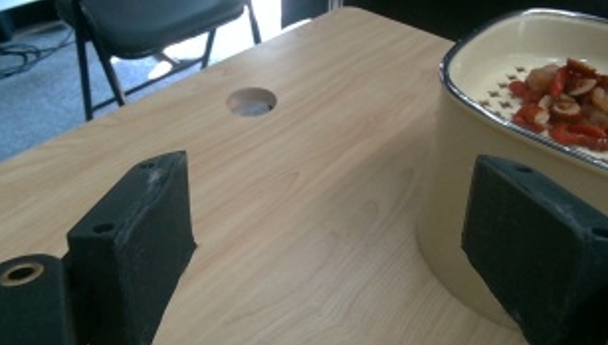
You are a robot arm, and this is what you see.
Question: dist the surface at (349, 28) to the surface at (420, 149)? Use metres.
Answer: approximately 0.234 metres

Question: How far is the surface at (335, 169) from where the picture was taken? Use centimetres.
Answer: approximately 35.1 centimetres

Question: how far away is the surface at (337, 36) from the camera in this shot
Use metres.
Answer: approximately 0.519 metres

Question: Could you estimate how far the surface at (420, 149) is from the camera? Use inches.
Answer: approximately 14.6 inches

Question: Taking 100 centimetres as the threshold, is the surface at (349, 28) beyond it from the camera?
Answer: nope

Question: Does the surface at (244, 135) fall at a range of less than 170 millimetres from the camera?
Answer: nope

